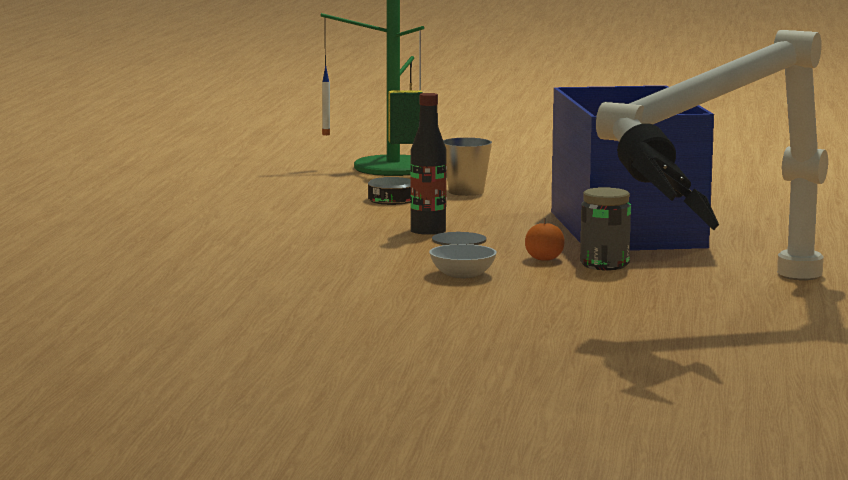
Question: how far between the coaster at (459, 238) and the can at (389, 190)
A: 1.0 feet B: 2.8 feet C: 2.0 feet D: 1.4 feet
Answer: A

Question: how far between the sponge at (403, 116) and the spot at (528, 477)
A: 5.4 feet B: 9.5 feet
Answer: A

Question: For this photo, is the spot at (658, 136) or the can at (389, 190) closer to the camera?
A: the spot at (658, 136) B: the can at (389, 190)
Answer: A

